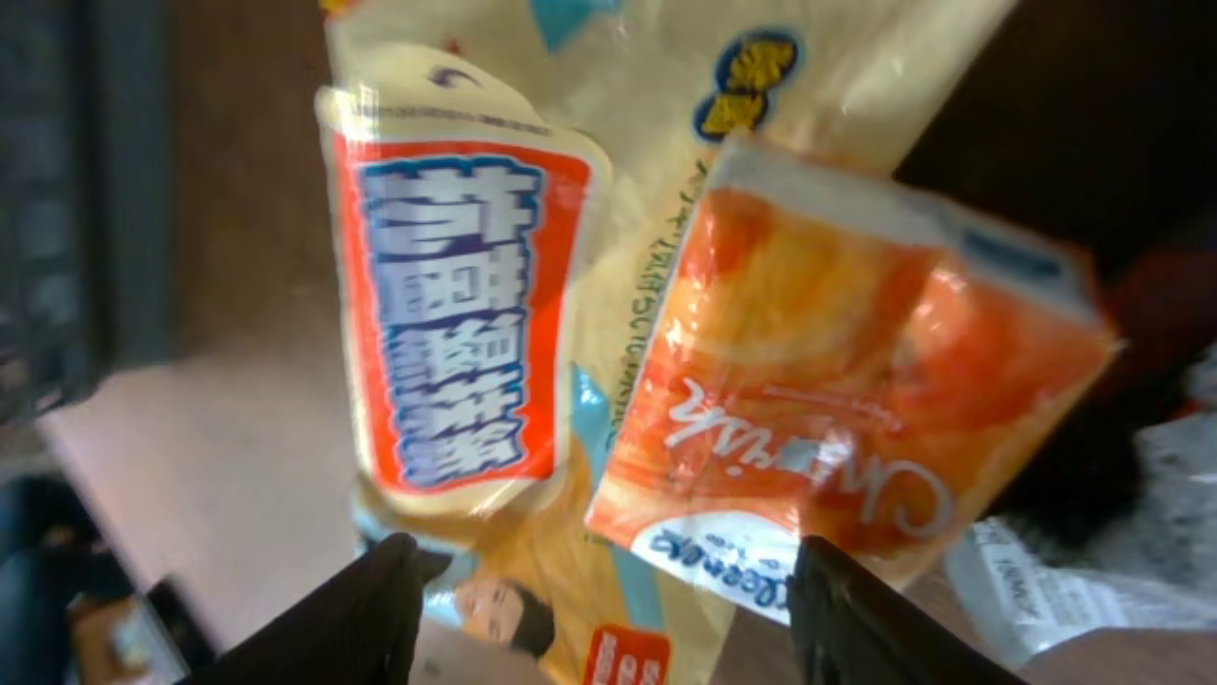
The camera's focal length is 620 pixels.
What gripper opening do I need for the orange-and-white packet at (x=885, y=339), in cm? It's about 4.9 cm across.
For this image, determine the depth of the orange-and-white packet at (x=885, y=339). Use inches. Looks like 3.0 in.
